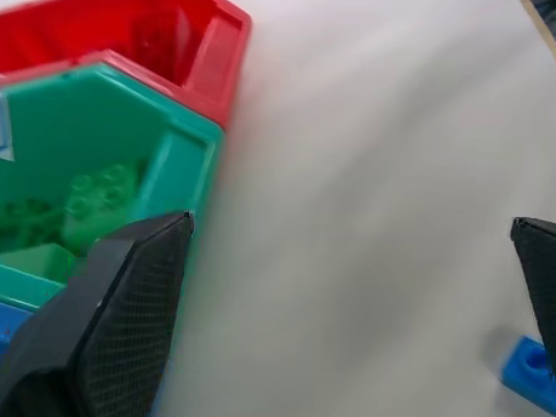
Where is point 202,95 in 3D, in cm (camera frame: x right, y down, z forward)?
(-3.9, -6.0, 25.5)

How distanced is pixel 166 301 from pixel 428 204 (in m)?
0.155

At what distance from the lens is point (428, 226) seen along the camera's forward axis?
0.205m

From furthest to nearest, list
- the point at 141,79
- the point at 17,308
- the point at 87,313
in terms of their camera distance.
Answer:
1. the point at 141,79
2. the point at 17,308
3. the point at 87,313

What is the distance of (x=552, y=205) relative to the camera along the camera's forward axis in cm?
19.1

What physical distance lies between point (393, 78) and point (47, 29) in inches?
9.50

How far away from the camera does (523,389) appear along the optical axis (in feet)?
0.475

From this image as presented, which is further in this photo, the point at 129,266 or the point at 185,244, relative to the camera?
the point at 185,244

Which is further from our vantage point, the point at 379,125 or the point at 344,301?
the point at 379,125

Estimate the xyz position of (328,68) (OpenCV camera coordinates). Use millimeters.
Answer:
(34, -93, 315)

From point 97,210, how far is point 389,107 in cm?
16.2

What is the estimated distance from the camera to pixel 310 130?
0.906ft

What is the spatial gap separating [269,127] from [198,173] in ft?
0.251

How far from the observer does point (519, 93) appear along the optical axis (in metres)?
0.241

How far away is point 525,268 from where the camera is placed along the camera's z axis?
9.4cm

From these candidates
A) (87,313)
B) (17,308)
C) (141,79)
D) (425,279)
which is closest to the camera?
(87,313)

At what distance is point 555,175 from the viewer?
0.200 meters

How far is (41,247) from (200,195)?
0.073m

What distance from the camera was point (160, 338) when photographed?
0.082 metres

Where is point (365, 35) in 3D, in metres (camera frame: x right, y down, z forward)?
(0.061, -0.120, 0.326)

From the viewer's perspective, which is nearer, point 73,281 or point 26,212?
point 73,281

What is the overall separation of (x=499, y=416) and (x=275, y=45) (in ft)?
0.960

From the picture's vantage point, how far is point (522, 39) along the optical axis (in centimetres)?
27.0
